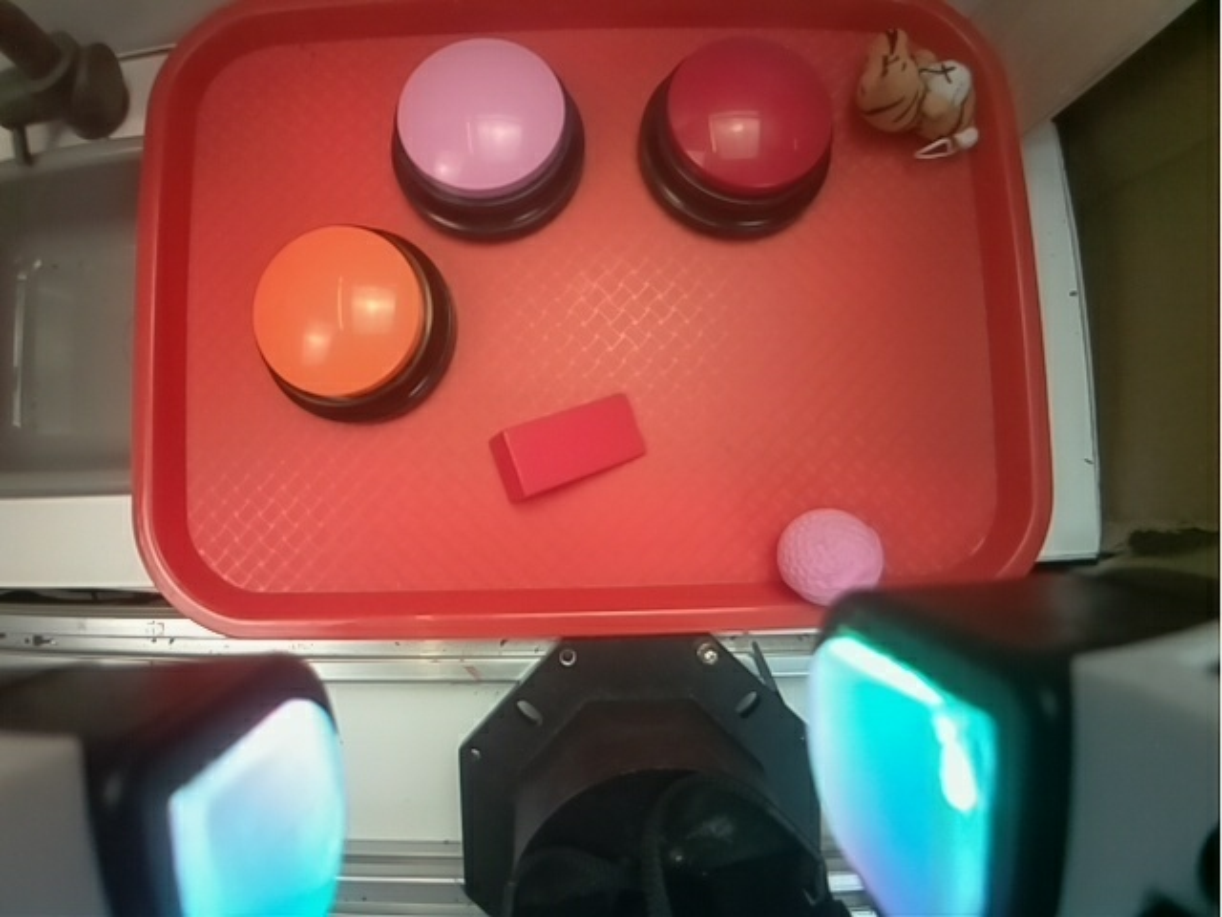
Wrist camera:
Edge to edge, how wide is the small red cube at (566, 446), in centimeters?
3.3
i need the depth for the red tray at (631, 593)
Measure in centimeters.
29.2
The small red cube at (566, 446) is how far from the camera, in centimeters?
29.2
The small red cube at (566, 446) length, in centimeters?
6.8
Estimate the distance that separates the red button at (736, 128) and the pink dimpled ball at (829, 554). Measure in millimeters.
192
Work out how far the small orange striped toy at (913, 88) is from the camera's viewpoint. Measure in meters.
0.275
